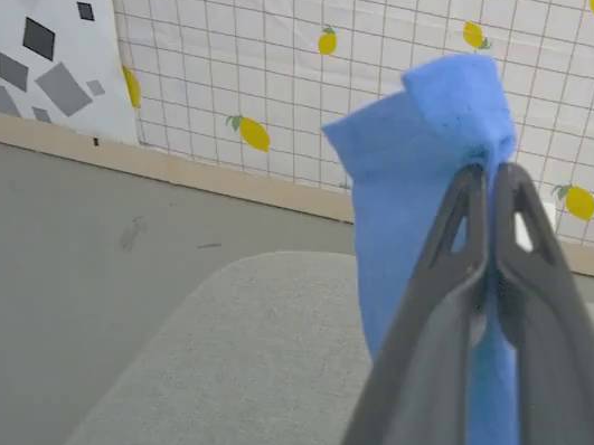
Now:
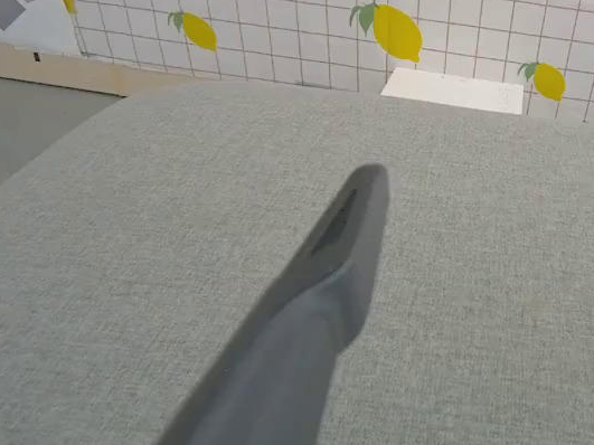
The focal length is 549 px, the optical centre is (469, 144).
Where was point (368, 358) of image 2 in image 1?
out of view
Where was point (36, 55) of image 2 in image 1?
[96, 140]
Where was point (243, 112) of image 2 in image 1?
[332, 301]
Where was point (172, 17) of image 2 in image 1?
[231, 119]
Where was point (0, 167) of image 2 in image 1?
[58, 255]
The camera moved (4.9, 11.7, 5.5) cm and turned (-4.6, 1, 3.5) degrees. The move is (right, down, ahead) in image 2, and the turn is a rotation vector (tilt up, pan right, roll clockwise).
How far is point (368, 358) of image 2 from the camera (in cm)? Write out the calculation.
In image 1: out of view, so can't triangulate
Estimated depth ~ 21.4 cm
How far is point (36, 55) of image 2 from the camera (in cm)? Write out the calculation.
In image 1: (96, 140)
Lens distortion: too large to triangulate
Estimated depth ~ 98.8 cm
